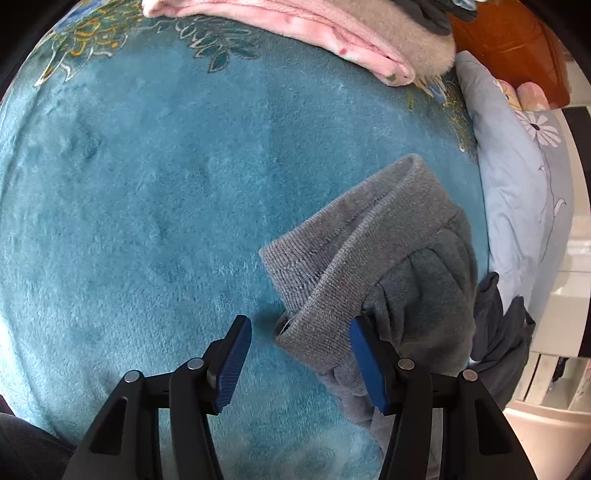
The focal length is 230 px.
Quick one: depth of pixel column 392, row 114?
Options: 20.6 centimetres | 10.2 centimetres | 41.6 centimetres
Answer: 20.6 centimetres
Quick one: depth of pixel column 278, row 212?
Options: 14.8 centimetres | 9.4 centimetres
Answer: 14.8 centimetres
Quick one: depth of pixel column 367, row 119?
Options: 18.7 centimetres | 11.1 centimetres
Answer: 18.7 centimetres
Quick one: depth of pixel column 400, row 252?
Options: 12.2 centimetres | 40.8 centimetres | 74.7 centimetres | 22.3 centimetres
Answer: 12.2 centimetres
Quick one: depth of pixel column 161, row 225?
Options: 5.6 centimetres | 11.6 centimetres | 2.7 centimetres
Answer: 11.6 centimetres
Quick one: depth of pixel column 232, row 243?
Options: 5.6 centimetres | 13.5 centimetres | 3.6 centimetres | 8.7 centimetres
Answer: 13.5 centimetres
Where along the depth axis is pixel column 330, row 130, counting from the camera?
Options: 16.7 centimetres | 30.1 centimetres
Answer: 16.7 centimetres
